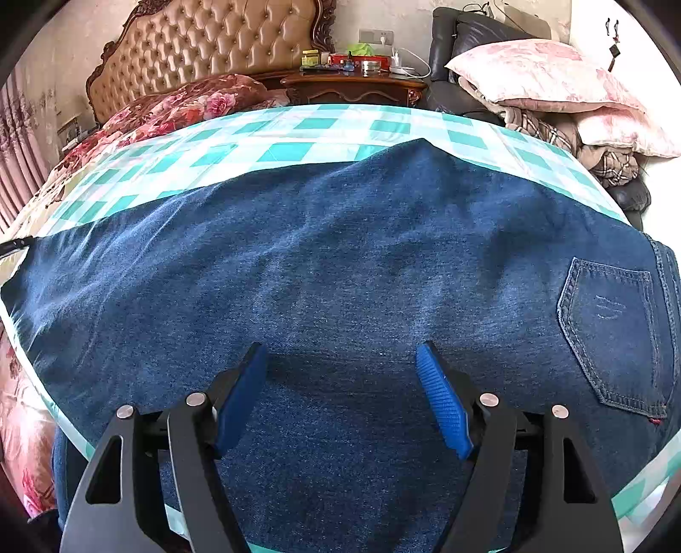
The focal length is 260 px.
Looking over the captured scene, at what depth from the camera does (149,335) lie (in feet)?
0.415

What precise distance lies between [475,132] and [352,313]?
394 mm

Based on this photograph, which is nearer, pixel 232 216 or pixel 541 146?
pixel 232 216

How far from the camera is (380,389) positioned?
0.364 ft

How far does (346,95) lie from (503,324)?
1084mm

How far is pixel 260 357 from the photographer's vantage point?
0.348ft

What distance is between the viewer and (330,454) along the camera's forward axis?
0.308 ft

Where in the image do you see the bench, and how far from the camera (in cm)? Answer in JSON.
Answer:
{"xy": [298, 128], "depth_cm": 34.5}

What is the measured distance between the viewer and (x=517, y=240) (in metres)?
0.154

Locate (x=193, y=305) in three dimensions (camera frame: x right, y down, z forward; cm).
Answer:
(-8.9, 1.5, 13.8)

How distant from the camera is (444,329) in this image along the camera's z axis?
126 millimetres

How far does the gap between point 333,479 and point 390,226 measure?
0.148 metres

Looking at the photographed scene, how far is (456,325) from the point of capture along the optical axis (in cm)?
12.7

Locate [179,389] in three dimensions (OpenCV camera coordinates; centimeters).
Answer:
(-8.5, 5.7, 11.0)

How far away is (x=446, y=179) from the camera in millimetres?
193

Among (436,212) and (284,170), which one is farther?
(284,170)

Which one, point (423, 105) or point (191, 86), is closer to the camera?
point (423, 105)

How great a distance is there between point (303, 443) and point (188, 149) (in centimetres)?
46.0
